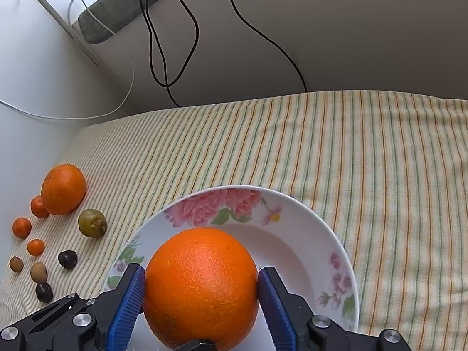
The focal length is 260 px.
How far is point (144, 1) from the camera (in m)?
0.313
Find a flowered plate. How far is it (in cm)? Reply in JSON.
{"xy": [317, 231], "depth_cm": 13.7}
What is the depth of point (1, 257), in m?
0.380
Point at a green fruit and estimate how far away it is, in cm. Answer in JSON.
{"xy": [92, 223], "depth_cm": 26.5}
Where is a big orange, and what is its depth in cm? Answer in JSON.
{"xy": [201, 287], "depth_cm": 10.8}
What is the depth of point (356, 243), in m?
0.148
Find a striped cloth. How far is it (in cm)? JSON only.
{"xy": [405, 176], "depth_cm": 14.7}
